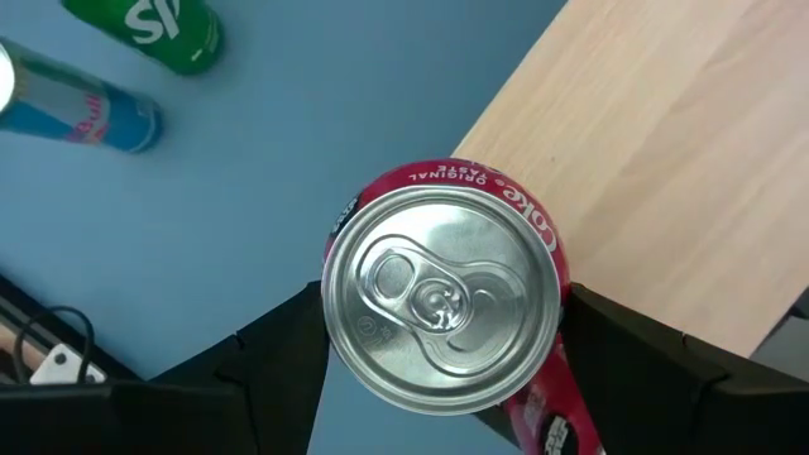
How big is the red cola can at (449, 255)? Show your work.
True size ~ 6.3 cm
Edge pixels: (418, 411), (469, 161)
Apparent size = sqrt((469 - 418)**2 + (411 - 161)**2) = 255 px
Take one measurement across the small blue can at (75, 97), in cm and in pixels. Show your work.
True size ~ 4.9 cm
Edge pixels: (58, 139), (85, 74)
Apparent size = sqrt((85 - 58)**2 + (139 - 74)**2) = 70 px
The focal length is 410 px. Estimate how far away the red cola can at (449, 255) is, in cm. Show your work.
Depth = focal length * true size / apparent size = 410 * 6.3 / 255 = 10.1 cm
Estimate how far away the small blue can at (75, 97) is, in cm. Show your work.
Depth = focal length * true size / apparent size = 410 * 4.9 / 70 = 28.7 cm
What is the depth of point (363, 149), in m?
0.36
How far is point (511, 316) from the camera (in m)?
0.10
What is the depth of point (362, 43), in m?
0.35
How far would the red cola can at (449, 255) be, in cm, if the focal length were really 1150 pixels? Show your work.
Depth = focal length * true size / apparent size = 1150 * 6.3 / 255 = 28.4 cm
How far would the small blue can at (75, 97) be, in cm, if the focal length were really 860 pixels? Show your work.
Depth = focal length * true size / apparent size = 860 * 4.9 / 70 = 60.2 cm
